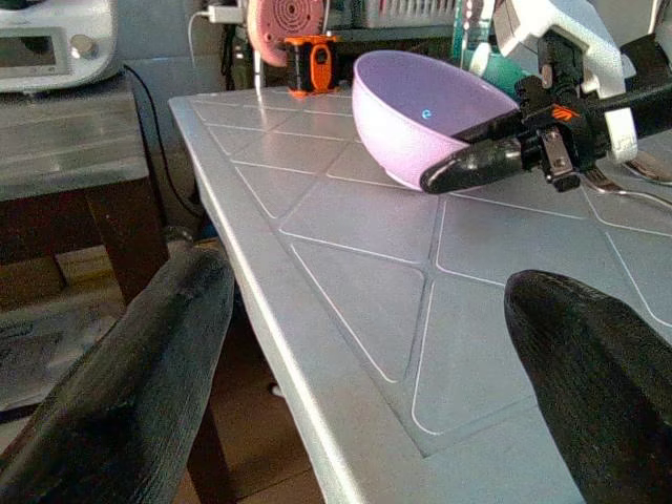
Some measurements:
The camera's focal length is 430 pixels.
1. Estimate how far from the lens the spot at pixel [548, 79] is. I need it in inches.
9.3 in
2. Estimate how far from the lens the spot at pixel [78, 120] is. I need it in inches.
21.7 in
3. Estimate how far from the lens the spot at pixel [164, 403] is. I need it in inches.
2.6 in
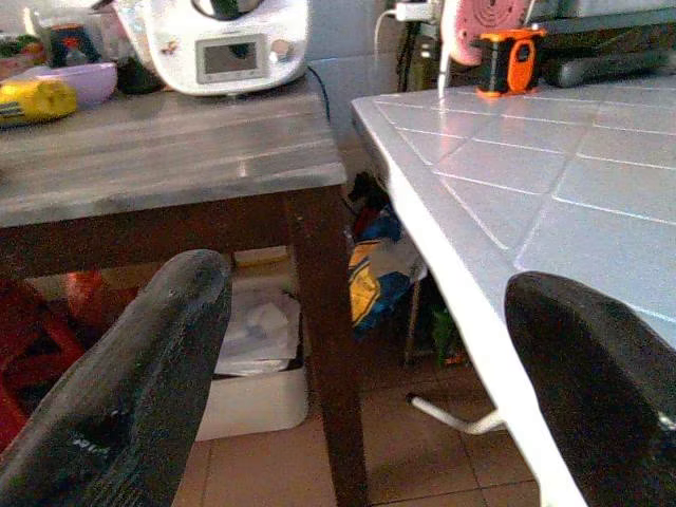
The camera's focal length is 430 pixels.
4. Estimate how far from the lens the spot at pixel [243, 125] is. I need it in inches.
22.7 in
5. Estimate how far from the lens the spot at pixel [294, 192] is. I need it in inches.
16.8 in
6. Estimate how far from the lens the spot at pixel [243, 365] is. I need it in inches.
33.2 in
